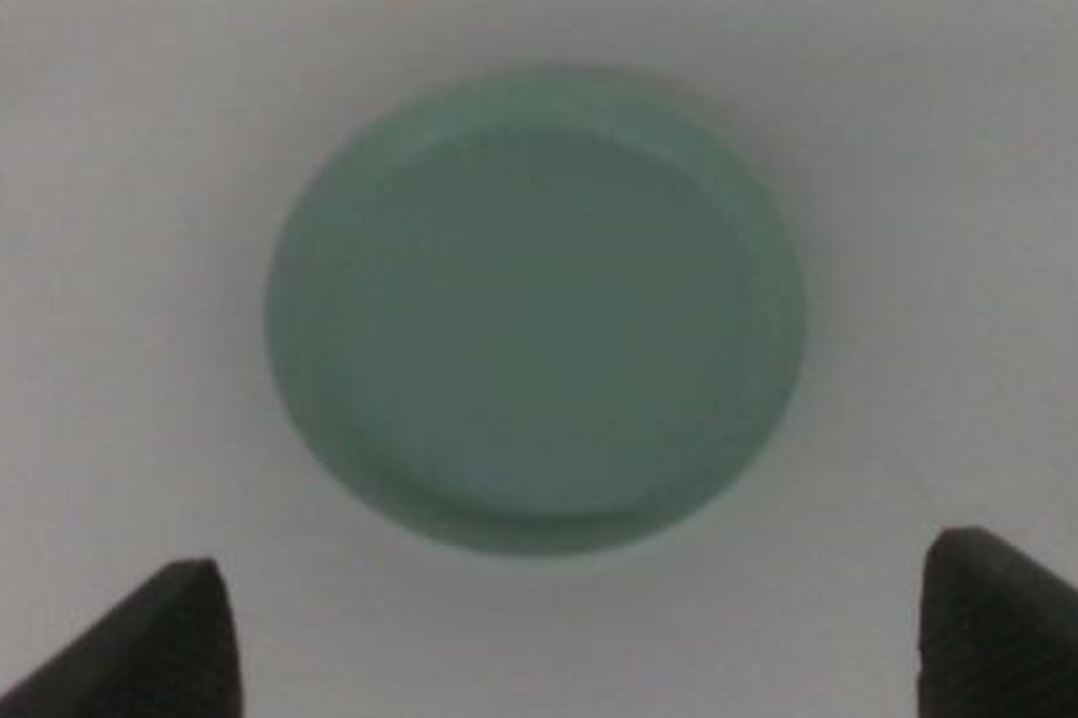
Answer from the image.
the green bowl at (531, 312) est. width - 18.5 cm
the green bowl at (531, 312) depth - 41.6 cm
